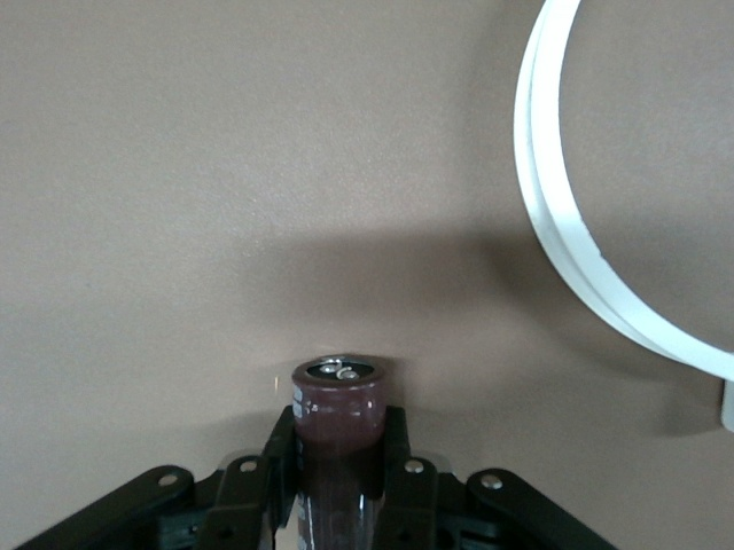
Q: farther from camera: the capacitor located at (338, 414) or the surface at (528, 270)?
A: surface at (528, 270)
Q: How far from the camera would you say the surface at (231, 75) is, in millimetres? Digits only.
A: 151
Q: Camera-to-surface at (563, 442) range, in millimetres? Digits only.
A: 155
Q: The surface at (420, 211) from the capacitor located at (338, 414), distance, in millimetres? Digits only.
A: 71
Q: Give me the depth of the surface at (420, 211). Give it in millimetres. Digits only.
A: 151
